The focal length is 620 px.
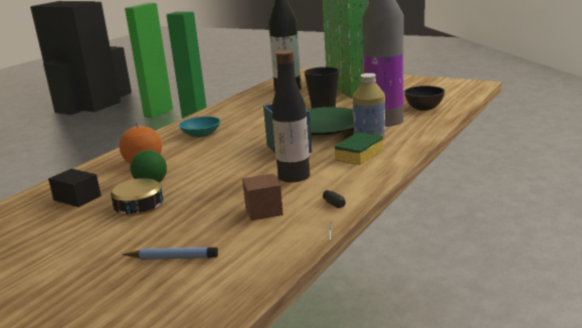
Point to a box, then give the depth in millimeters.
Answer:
(74, 187), 1089 millimeters

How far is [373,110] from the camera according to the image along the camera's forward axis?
1268mm

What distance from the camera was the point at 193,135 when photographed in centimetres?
139.3

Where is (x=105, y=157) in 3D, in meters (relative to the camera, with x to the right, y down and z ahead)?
(-0.393, -0.014, 1.332)

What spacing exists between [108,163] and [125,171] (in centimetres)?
7.1

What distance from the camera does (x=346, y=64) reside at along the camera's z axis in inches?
62.94

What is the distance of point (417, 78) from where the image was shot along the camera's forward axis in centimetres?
174.3

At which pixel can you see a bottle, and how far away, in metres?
(385, 48), 1.321 metres

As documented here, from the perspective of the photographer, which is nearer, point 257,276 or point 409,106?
point 257,276

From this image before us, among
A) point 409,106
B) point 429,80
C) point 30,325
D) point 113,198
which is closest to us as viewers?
point 30,325

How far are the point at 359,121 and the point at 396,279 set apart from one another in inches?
35.93

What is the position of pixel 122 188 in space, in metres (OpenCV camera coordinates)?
(-0.289, 0.042, 1.077)

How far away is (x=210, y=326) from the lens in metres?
0.749

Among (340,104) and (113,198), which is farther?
(340,104)

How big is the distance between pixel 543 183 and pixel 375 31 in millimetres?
1643

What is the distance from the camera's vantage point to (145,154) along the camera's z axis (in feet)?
3.741

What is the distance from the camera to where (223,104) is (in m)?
1.646

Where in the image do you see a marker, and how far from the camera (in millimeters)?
[174, 253], 900 millimeters

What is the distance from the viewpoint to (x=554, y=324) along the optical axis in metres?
1.761

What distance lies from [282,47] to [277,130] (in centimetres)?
60.4
